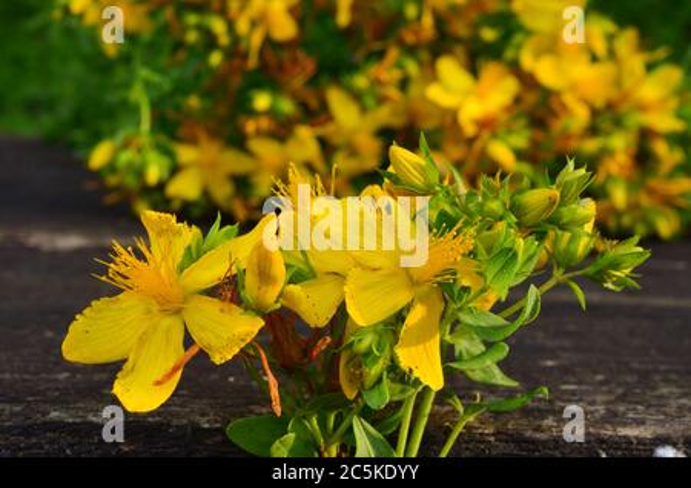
the yellow stamen @ [145, 275] span - 1 cm
real length of the yellow flower @ [160, 313] - 3 cm
the yellow stamen @ [145, 275] camera range - 23 cm
the flower petal @ [423, 338] depth value - 23 cm
